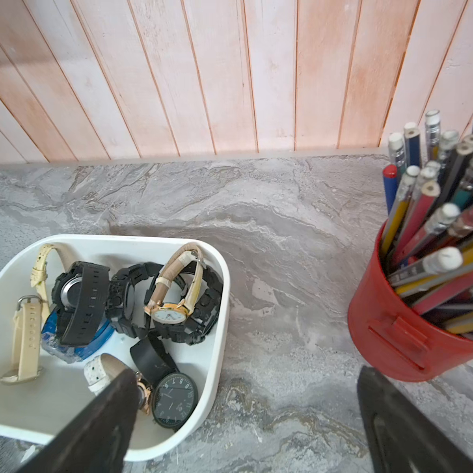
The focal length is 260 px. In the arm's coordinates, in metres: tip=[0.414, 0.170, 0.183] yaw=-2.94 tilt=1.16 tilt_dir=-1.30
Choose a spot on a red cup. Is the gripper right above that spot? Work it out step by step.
Red cup: at (391, 328)
Spot straight below the gripper: (280, 432)
Error right in the image ≈ 0.083 m
Error up in the image ≈ 0.047 m
Image right, in the arm's axes = (cos(yaw), sin(yaw)) = (cos(-2.94), sin(-2.94)) = (-0.980, -0.200)
Image up, in the arm's axes = (-sin(yaw), cos(yaw)) = (0.200, -0.980)
Move = error right · image right + error up · image up = 0.083 · (-0.980, -0.200) + 0.047 · (0.200, -0.980) = (-0.072, -0.063) m
Goal = tip + move = (0.414, 0.170) + (-0.072, -0.063) = (0.342, 0.107) m
Distance to move = √((-0.072)² + (-0.063)²) = 0.096 m
Lined up (within 0.02 m)? 0.096 ≥ 0.02, so no
